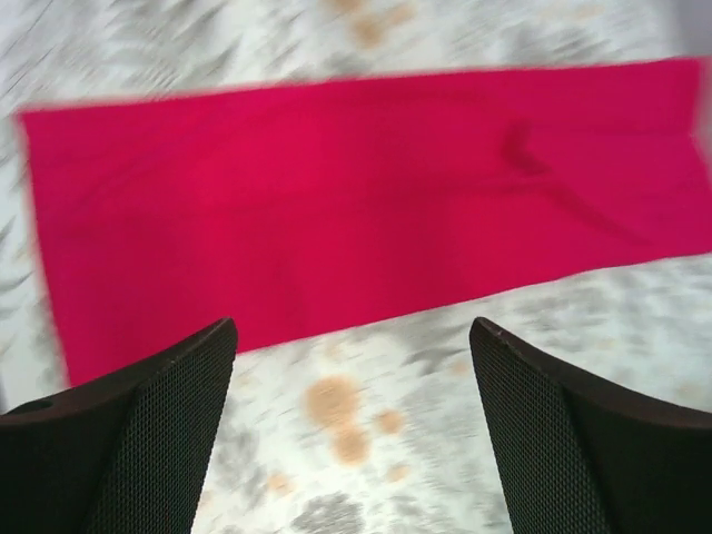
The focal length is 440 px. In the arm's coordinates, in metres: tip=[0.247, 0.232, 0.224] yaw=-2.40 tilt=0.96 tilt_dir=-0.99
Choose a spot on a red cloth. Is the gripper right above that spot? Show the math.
Red cloth: pixel (305, 210)
Going straight down, the gripper lands at: (297, 312)
Error right in the picture ≈ 0.006 m
Error up in the picture ≈ 0.082 m
Picture right, in the arm's axes = (cos(yaw), sin(yaw)) = (cos(-2.40), sin(-2.40)) = (-0.737, -0.675)
Picture up, in the arm's axes = (-sin(yaw), cos(yaw)) = (0.675, -0.737)
Move = error right * picture right + error up * picture up = 0.006 * (-0.737, -0.675) + 0.082 * (0.675, -0.737) = (0.051, -0.064) m
New position = tip + move = (0.247, 0.232) + (0.051, -0.064) = (0.298, 0.168) m
Distance to move = sqrt(0.051^2 + (-0.064)^2) = 0.082 m
Lined up (within 0.02 m)? 0.082 >= 0.02, so no
